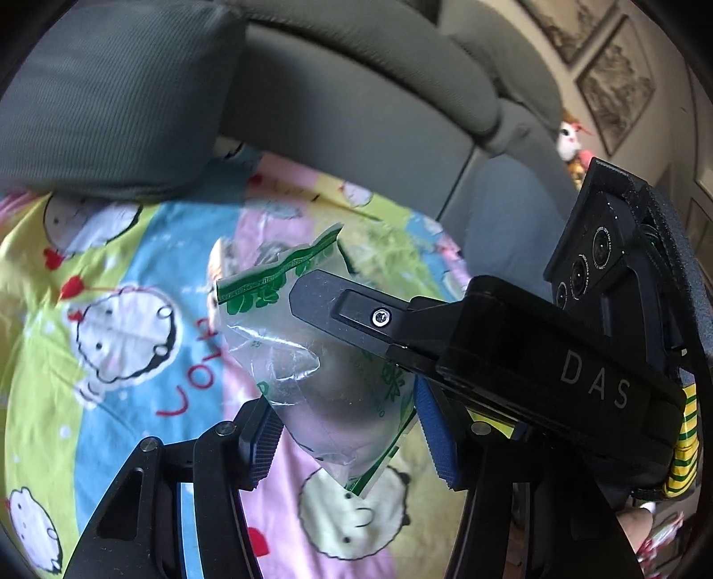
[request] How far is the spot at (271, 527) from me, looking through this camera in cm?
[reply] 13.7 centimeters.
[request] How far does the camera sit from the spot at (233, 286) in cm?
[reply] 9.1 centimeters.
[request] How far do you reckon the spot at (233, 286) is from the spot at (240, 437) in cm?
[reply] 5.1 centimeters.
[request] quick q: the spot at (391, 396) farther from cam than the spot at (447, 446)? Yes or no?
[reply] Yes.
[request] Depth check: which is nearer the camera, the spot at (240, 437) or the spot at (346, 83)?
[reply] The spot at (240, 437).
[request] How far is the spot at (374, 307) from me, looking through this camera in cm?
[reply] 7.6 centimeters.
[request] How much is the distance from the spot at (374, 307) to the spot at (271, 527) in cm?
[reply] 17.6 centimeters.
